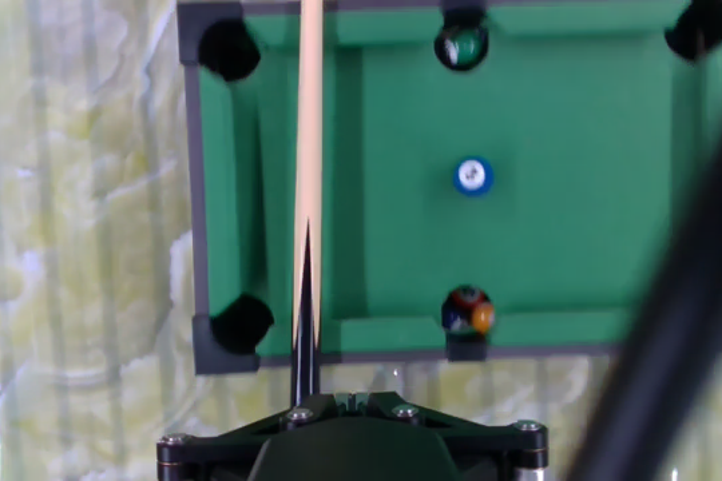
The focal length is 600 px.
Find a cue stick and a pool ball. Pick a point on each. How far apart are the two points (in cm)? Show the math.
Cue stick: pixel (308, 152), depth ≈ 35.1 cm
Pool ball: pixel (475, 174), depth ≈ 35.8 cm
Offset across the image ≈ 9.9 cm
Depth offset = 35.8 − 35.1 = 0.7 cm
Straight-line distance = √(offset across the image² + depth offset²) = √(9.9² + 0.7²) = 9.9 cm
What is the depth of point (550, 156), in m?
0.38
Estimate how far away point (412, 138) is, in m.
0.38
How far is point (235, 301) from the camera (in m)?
0.38
